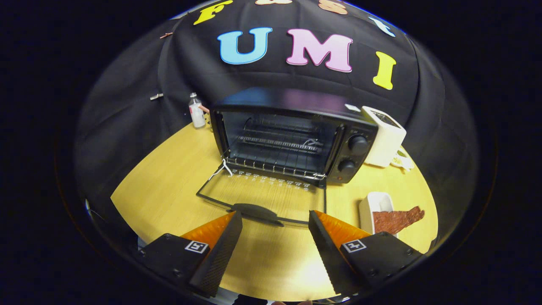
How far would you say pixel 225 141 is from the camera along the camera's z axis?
0.317 m

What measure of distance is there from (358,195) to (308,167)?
0.151 meters

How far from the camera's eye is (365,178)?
12.67 inches

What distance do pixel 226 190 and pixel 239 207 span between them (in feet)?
0.280

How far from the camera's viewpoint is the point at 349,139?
0.227 metres

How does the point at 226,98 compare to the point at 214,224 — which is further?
the point at 226,98

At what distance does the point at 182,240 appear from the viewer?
6.3 centimetres

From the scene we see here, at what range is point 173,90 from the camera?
0.616m

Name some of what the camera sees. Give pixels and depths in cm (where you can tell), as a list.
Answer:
- small clear bottle [196,111]
- oven [291,136]
- wire rack [275,144]
- wooden table [169,190]: 28.5 cm
- food [398,219]
- black cloth wall [127,106]

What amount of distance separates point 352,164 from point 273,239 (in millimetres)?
228

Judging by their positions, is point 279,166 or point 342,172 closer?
point 342,172

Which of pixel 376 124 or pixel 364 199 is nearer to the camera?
pixel 376 124

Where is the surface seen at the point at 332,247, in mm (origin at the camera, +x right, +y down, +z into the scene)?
(40, 70, 70)

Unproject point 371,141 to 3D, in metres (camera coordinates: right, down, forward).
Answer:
(0.185, -0.037, 0.218)

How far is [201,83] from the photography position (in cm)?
64.5

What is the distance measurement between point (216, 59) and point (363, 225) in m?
1.030

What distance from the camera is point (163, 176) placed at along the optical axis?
323 mm

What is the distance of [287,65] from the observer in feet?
1.895
